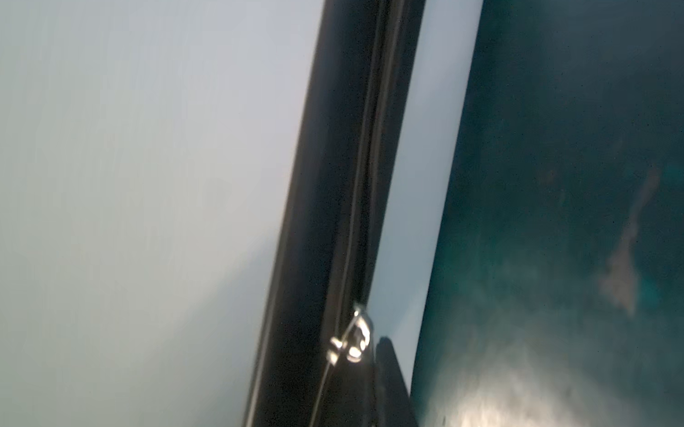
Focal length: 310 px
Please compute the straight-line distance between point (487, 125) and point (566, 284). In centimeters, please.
8.1 centimetres.
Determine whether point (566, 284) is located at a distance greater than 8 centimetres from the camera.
Yes.
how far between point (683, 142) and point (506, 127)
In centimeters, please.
6.6 centimetres.
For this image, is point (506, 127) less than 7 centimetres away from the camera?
No.
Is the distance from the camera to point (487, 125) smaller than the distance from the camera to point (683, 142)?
No.
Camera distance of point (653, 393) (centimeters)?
11.8 centimetres.
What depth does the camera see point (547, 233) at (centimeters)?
13.9 centimetres.
